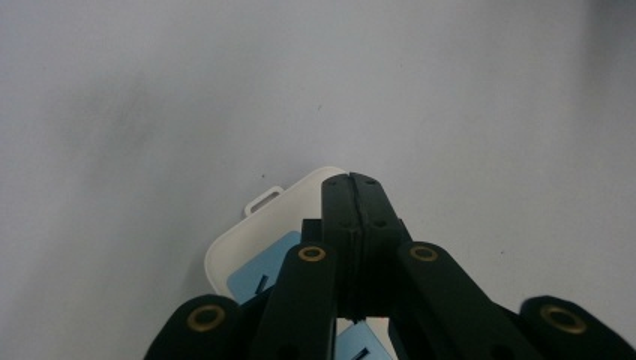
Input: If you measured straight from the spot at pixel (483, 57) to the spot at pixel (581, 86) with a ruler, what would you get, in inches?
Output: 2.3 inches.
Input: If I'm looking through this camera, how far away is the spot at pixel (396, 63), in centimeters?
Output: 18.5 centimeters.
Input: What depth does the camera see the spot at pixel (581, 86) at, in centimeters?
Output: 18.7 centimeters.
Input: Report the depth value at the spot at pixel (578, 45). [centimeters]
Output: 19.3 centimeters.
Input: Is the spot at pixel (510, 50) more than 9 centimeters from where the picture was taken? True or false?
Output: True.
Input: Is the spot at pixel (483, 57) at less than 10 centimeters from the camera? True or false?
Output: False.
